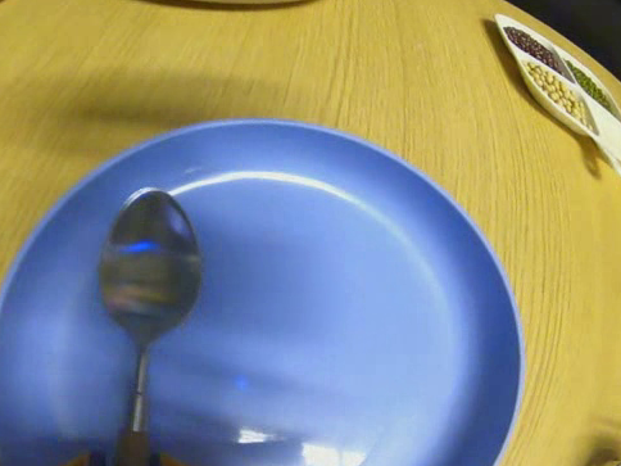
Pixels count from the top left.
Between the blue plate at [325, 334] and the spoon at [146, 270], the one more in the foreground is the spoon.
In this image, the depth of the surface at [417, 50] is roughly 284 millimeters.
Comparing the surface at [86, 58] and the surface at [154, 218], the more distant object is the surface at [86, 58].
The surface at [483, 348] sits 165 millimeters from the camera.
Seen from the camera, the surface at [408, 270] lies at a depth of 181 millimeters.
